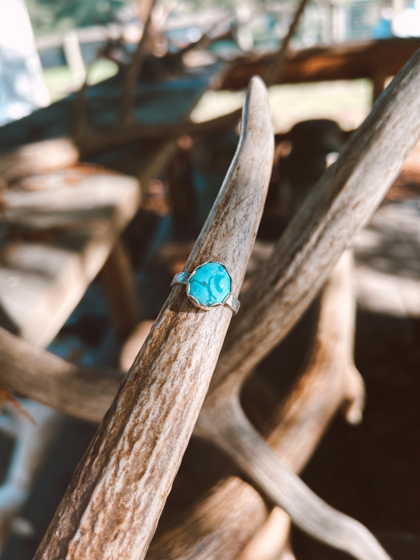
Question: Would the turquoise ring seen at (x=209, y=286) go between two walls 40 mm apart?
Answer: yes

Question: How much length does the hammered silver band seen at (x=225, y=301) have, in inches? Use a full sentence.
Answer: A ruler laid along the hammered silver band seen at (x=225, y=301) would read about 0.8 in.

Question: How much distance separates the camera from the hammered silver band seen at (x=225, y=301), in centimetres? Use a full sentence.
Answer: Looking through the camera, the hammered silver band seen at (x=225, y=301) is about 17.3 cm away.

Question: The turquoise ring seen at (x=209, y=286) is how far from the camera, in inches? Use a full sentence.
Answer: The range from the camera to the turquoise ring seen at (x=209, y=286) is 6.5 in.

